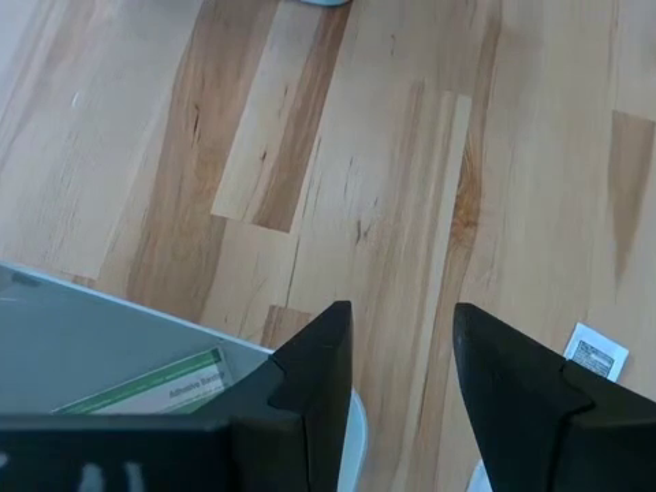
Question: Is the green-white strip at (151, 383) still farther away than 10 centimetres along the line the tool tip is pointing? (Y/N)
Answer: N

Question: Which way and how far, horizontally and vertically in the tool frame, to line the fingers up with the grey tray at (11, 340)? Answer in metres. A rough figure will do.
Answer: left by 0.18, down by 0.06

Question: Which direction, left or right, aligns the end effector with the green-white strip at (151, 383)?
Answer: left

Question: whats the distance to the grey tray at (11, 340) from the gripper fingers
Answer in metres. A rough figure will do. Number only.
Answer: 0.21

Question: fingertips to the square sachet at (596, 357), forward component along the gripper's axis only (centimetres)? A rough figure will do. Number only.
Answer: 11

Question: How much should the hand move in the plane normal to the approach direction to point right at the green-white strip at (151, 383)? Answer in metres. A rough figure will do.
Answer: left by 0.12, down by 0.08

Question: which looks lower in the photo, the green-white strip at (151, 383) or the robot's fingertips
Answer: the green-white strip at (151, 383)

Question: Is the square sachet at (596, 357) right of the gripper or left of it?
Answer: right

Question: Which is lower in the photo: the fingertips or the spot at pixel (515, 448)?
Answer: the spot at pixel (515, 448)

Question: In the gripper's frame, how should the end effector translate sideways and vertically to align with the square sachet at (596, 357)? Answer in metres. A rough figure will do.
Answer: right by 0.12, down by 0.08

